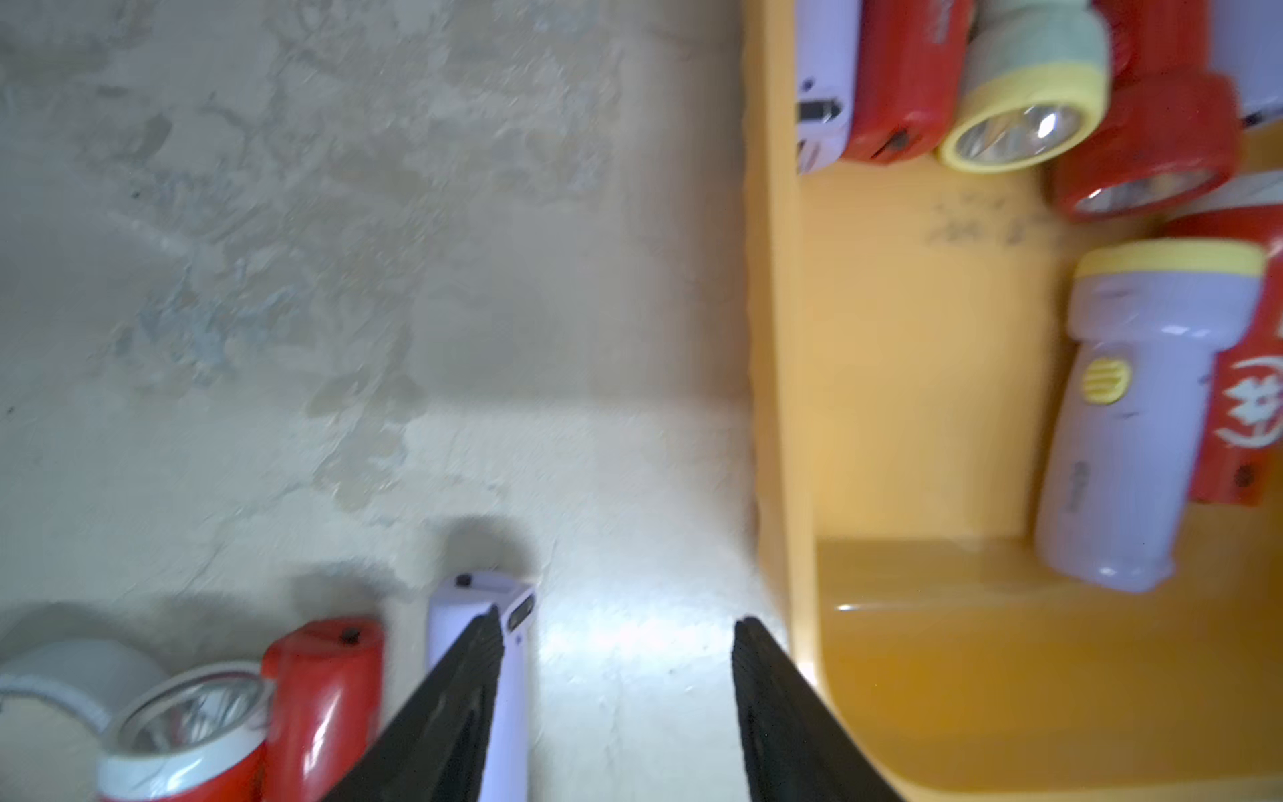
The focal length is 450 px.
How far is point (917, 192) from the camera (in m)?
0.191
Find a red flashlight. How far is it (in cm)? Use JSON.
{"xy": [911, 31], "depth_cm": 15.5}
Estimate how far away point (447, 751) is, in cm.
6.8
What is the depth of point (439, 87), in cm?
18.3
